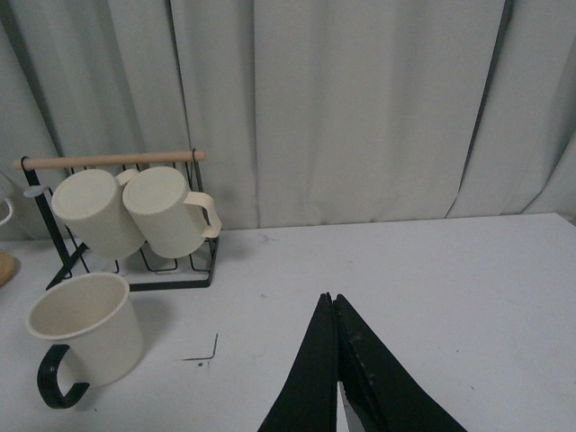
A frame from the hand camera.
The z-distance from the camera to the cup at pixel (85, 317) is 15.9 inches.
The width of the cup at pixel (85, 317) is 3.3 inches.
